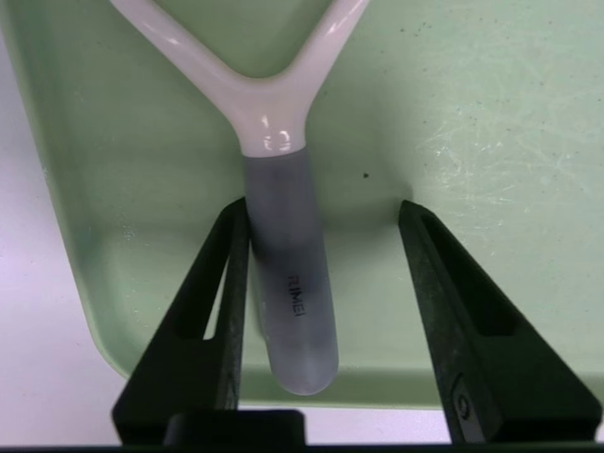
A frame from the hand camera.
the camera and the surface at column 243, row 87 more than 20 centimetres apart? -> no
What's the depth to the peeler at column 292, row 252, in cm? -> Roughly 12 centimetres from the viewpoint.
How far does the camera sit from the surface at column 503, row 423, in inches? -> 3 inches, roughly.
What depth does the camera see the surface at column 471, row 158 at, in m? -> 0.11 metres or so.
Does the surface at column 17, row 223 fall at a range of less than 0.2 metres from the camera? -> yes
